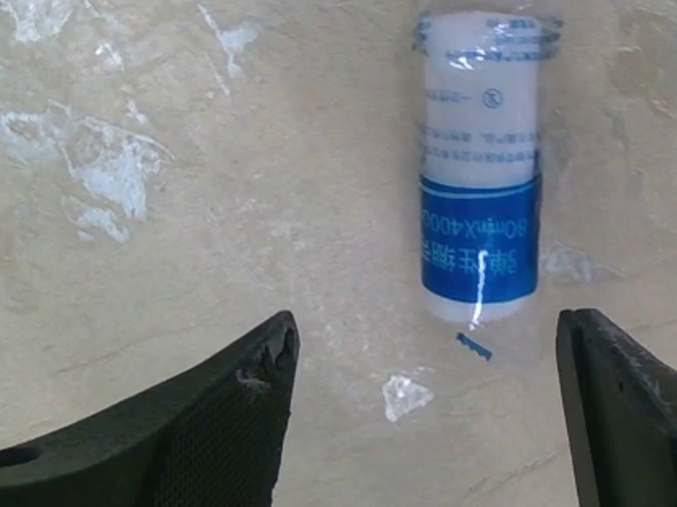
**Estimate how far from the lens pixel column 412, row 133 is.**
19.9 cm

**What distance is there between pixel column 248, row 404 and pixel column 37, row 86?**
12.8 cm

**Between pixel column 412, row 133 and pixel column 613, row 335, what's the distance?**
9.7 cm

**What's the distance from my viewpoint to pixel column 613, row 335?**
12.1 cm

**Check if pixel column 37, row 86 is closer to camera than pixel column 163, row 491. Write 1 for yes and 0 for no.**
0

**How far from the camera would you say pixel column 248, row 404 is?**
11.4 cm

